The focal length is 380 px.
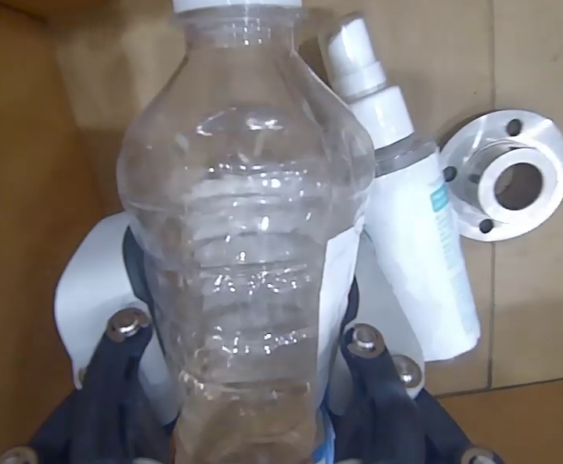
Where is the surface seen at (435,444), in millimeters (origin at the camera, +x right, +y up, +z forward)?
(32, -43, 75)

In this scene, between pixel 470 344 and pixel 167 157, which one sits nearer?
pixel 167 157

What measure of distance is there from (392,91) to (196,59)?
0.262 feet

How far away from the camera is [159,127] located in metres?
0.083

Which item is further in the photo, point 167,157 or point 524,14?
point 524,14

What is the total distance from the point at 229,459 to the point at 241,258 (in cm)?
5.6

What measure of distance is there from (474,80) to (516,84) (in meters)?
0.017

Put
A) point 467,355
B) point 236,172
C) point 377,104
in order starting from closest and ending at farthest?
point 236,172 → point 377,104 → point 467,355

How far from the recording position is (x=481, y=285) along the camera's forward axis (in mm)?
186

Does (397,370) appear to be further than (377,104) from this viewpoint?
No

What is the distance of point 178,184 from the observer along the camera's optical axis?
0.078 meters

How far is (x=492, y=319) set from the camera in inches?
7.50

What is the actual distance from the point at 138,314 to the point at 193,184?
0.036 meters

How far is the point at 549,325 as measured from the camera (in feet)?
0.623

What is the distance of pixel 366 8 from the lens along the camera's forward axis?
0.504 ft

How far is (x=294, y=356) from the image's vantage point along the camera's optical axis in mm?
92

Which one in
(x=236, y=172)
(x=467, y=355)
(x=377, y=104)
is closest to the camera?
(x=236, y=172)

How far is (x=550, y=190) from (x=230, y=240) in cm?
13.7

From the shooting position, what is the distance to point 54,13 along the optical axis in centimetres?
14.6

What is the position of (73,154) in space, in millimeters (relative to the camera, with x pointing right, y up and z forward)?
(-92, 35, 159)

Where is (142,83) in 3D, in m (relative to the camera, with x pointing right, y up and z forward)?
(-0.060, 0.065, 0.160)

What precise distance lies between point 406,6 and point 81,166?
0.152 meters

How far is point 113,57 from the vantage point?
6.16 inches
